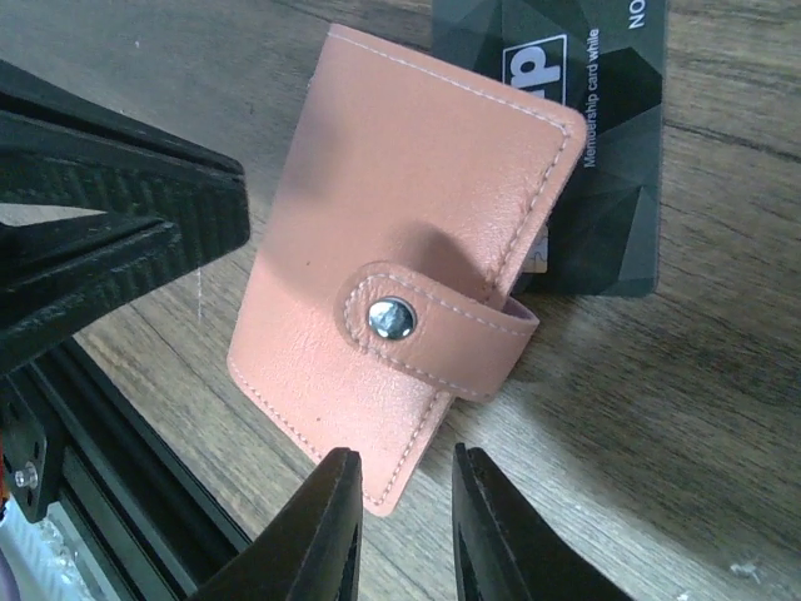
In 3D, how far are the fingertips from the black card (centimeters)? Answer in JSON.
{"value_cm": 9.6}
Say how far the tool tip is from the card holder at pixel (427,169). I need it in centimeters. Answer in JSON.
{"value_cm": 6.4}
